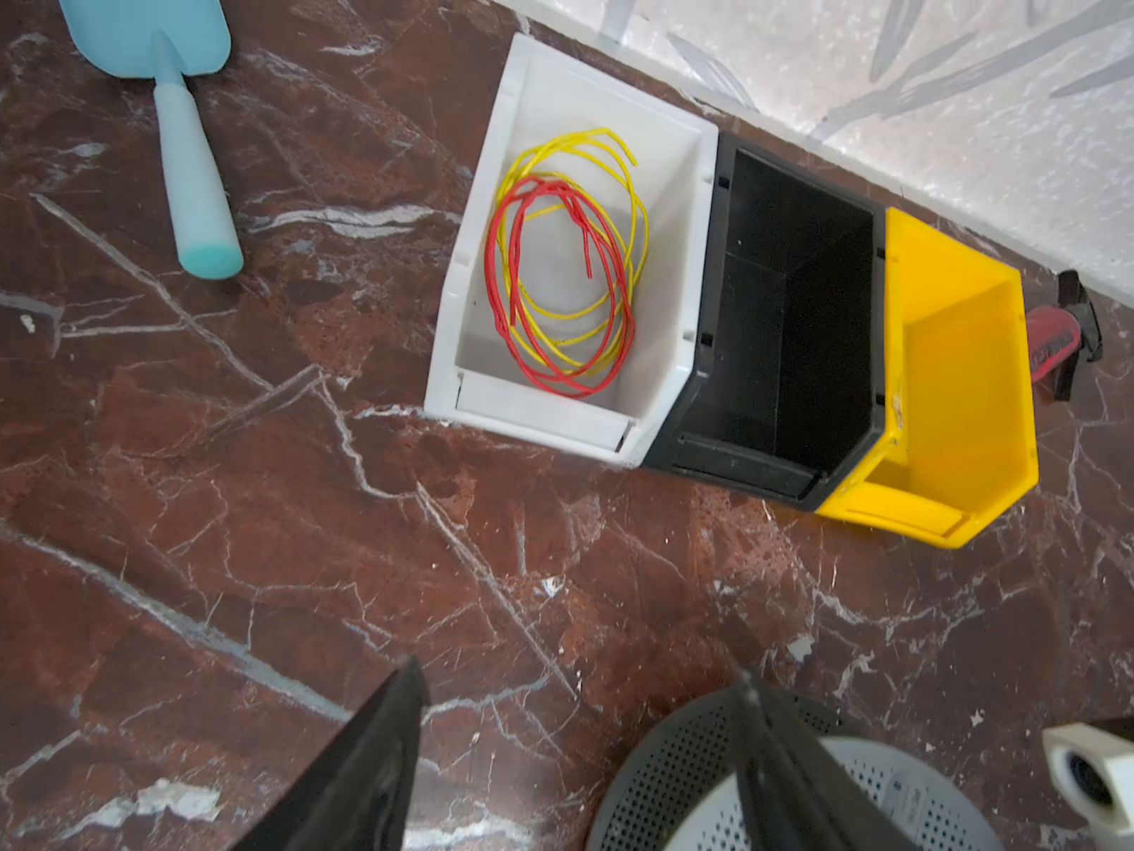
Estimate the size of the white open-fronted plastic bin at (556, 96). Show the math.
True size ≈ 18.6 cm
Edge pixels: (536, 442), (631, 86)
Size in pixels = √((631 - 536)² + (442 - 86)²) = 368 px
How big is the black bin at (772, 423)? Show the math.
True size ≈ 18.1 cm
Edge pixels: (752, 493), (825, 182)
Size in pixels = √((825 - 752)² + (493 - 182)²) = 319 px
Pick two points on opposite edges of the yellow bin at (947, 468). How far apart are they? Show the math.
True size ≈ 18.2 cm
Edge pixels: (917, 538), (983, 255)
Size in pixels = √((983 - 917)² + (538 - 255)²) = 291 px
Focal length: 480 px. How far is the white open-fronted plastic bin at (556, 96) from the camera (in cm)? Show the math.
Depth = focal length · true size / size in pixels = 480 · 18.6 / 368 = 24.3 cm
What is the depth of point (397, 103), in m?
0.303
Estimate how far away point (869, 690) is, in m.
0.321
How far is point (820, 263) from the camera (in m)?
0.330
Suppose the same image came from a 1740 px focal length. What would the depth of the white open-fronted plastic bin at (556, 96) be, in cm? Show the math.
Depth = focal length · true size / size in pixels = 1740 · 18.6 / 368 = 87.9 cm
